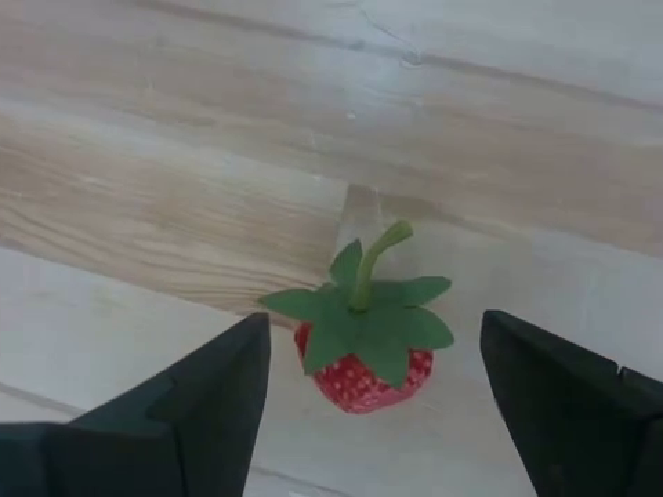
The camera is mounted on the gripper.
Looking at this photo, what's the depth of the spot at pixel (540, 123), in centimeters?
11.0
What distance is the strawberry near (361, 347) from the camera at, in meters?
0.094
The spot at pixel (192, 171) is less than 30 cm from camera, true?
Yes.
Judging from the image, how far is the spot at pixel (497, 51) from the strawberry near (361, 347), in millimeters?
79
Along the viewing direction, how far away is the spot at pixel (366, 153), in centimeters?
11.7
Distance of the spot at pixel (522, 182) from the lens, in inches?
4.4
